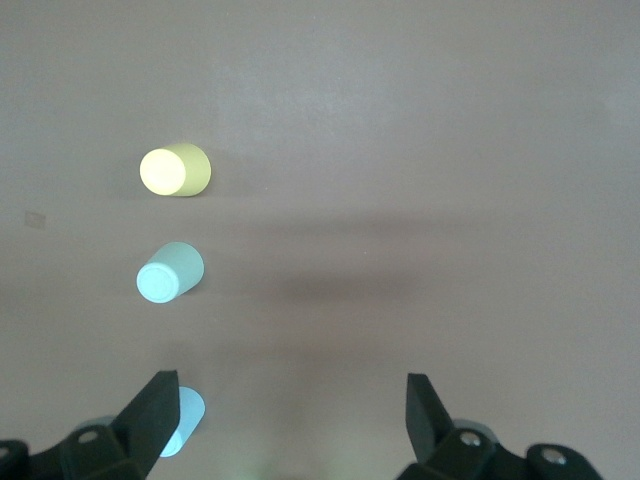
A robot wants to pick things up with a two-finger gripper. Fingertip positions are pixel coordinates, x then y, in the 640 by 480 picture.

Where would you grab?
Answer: [[148, 250], [189, 297]]

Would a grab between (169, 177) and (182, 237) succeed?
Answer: No

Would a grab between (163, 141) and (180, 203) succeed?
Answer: Yes

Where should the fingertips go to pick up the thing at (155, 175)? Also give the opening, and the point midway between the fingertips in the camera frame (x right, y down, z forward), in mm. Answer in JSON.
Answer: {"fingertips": [[170, 139], [181, 202]], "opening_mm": 81, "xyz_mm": [-190, -91, 502]}

